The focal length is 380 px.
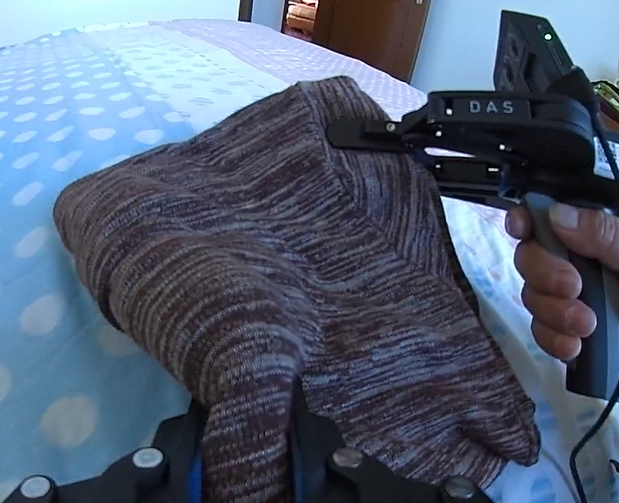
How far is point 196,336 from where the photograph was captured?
0.326 ft

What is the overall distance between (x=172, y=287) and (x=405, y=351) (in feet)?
0.358

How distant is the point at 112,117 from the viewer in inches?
14.44

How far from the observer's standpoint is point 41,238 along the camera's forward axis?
220mm

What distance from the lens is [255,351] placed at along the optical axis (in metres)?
0.096

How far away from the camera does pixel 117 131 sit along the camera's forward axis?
13.46 inches

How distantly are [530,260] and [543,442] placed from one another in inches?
4.57

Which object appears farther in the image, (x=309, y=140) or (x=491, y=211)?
(x=491, y=211)

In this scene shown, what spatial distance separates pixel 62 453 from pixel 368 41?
276.4cm

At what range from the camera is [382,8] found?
2.110 meters

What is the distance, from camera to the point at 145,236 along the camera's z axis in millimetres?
129

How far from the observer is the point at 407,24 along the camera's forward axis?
6.690 feet

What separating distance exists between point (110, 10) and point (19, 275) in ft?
6.885

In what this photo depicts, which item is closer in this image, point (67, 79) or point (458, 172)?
point (458, 172)

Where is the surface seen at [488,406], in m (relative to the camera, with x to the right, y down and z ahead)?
(0.095, 0.075, 0.163)

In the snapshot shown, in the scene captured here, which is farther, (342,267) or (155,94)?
(155,94)

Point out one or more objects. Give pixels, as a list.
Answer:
- brown knit garment (271, 267)

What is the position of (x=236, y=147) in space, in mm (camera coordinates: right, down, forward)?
(-41, -61, 208)
